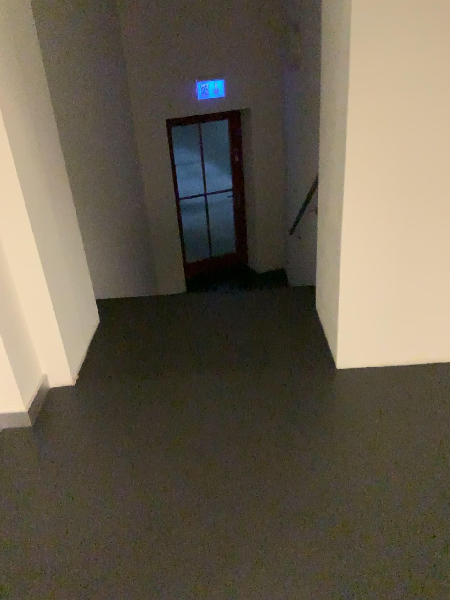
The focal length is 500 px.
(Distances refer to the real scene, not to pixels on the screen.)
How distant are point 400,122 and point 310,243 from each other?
250cm

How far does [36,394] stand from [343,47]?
5.97 feet

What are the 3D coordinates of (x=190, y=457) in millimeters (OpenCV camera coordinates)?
(-132, 596, 1908)

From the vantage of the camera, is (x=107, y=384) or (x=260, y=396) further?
(x=107, y=384)

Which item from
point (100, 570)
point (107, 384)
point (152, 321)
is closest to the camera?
point (100, 570)

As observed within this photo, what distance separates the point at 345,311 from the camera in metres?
2.15

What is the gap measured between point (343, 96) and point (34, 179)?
48.2 inches

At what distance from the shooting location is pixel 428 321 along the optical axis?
218 centimetres

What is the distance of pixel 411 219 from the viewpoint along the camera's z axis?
196 centimetres

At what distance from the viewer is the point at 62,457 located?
1951 millimetres

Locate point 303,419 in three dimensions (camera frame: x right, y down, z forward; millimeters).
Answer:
(317, 486, 2044)

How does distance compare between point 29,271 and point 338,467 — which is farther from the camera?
point 29,271

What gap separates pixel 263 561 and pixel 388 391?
952mm

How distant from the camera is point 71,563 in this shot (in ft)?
5.08

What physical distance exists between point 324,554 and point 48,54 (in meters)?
2.41

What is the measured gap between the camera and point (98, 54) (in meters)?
3.92

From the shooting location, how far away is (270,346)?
8.28ft

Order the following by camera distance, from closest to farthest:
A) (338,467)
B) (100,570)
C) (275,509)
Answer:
(100,570) < (275,509) < (338,467)

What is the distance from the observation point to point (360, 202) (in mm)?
1934

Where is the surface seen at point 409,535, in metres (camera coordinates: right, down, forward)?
(0.57, 0.73, 1.56)

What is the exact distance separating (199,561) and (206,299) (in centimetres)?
167

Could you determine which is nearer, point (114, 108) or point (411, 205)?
point (411, 205)

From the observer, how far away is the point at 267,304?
2876 millimetres
